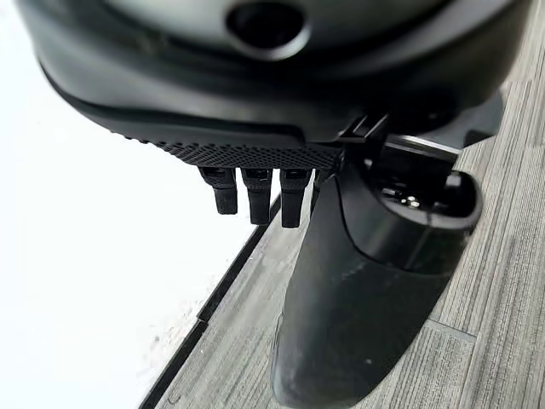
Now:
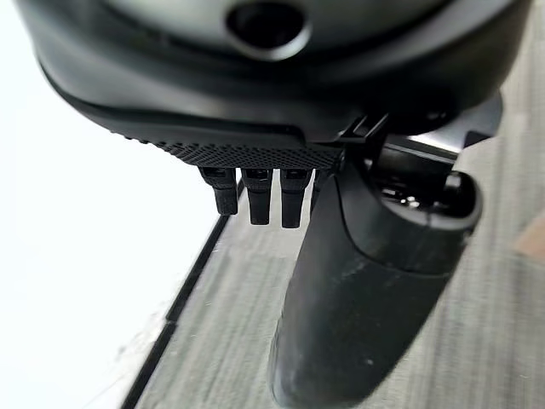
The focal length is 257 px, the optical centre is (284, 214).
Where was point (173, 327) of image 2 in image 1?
[205, 325]
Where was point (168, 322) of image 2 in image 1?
[199, 320]
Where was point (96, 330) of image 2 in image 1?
[138, 316]
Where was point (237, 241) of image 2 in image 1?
[271, 251]
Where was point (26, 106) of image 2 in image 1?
hidden
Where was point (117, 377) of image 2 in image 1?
[149, 365]
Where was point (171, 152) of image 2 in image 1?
on the gripper
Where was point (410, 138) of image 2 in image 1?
on the gripper
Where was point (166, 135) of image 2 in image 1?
on the gripper
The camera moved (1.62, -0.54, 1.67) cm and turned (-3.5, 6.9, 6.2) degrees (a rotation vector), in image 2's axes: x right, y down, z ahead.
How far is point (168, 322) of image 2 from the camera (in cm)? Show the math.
In image 1: (199, 320)
Lens distortion: small
Corrected for the turn = (199, 320) rotated by (3.5, -6.9, -6.2) degrees = (177, 317)
Parallax in x = 177 - 168 = 9 px, too small to triangulate
Depth by eye: about 59.3 cm
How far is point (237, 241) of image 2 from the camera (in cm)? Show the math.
In image 1: (271, 251)
Lens distortion: small
Corrected for the turn = (271, 251) rotated by (3.5, -6.9, -6.2) degrees = (243, 238)
Parallax in x = 243 - 237 = 6 px, too small to triangulate
Depth by eye: about 66.6 cm
